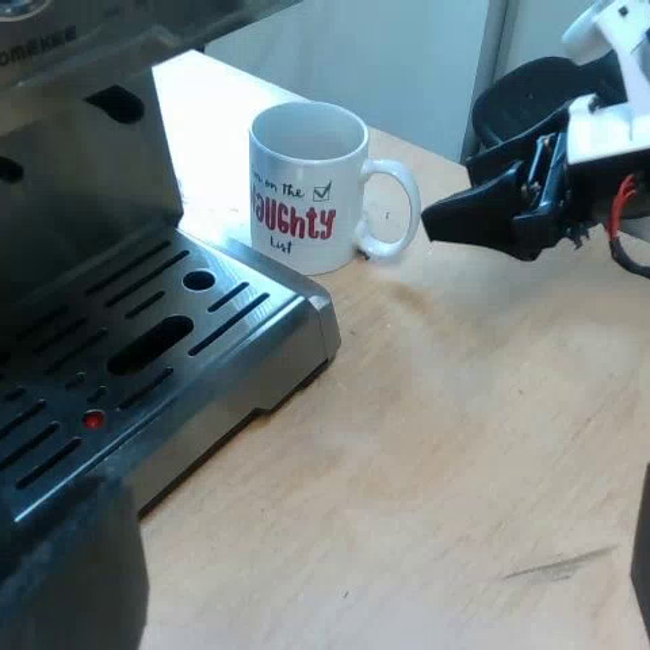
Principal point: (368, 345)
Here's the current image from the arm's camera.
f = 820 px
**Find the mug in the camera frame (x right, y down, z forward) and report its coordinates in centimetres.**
[-3.7, -11.5, 52.4]

